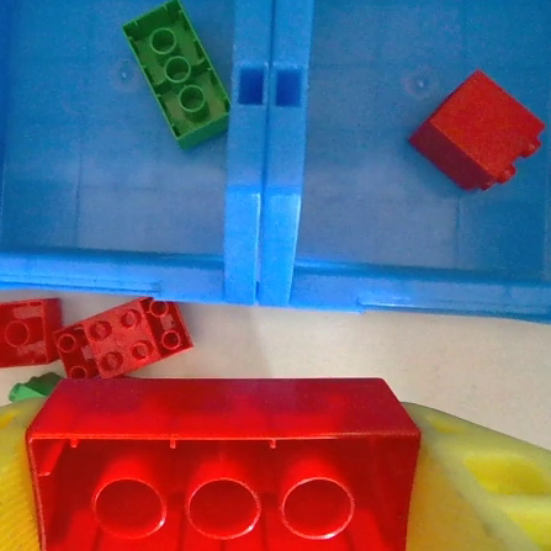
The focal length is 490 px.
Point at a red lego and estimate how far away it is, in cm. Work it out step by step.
Position in the image: (478, 132)
Edge pixels: (444, 104), (514, 167)
Size in pixels = sqrt((514 - 444)^2 + (167 - 104)^2) = 94 px
True size ≈ 4.1 cm
Depth = focal length * true size / size in pixels = 490 * 4.1 / 94 = 21.4 cm
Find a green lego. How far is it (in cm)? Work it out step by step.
Position in the image: (185, 83)
Edge pixels: (150, 13), (211, 137)
Size in pixels = sqrt((211 - 150)^2 + (137 - 13)^2) = 138 px
True size ≈ 6.6 cm
Depth = focal length * true size / size in pixels = 490 * 6.6 / 138 = 23.4 cm
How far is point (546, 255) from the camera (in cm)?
23.2
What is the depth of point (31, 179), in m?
0.258
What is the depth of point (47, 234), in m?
0.256
